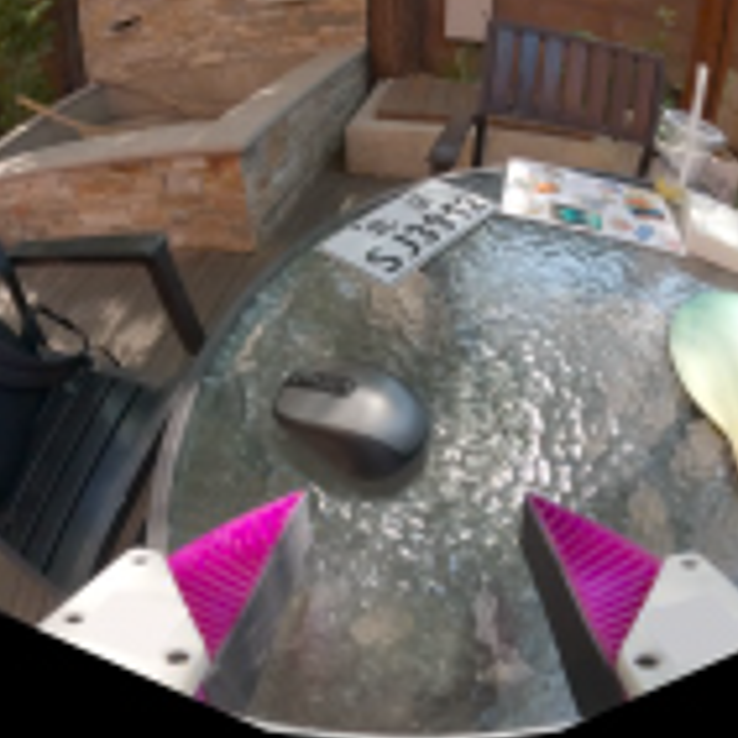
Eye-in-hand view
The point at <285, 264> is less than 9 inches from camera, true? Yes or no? no
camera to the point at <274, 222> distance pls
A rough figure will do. 175 centimetres
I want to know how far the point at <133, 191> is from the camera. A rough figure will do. 154 centimetres
